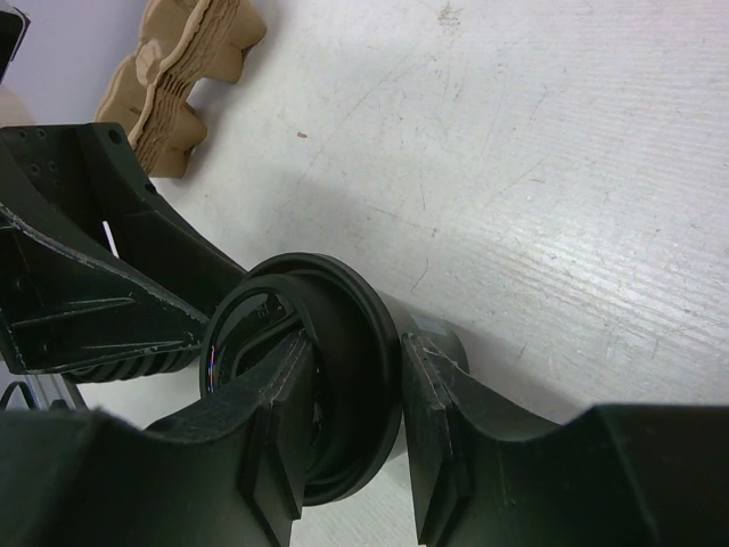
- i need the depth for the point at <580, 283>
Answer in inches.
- Around 7.7 inches.
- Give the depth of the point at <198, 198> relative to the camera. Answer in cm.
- It's about 41.5 centimeters away.
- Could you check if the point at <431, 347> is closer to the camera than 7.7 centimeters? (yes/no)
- No
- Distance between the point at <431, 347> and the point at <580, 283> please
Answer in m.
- Somewhere around 0.103 meters.
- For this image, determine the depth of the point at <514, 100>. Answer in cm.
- The point at <514, 100> sits about 23.3 centimeters away.
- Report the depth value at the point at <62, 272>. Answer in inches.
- Depth: 7.4 inches.
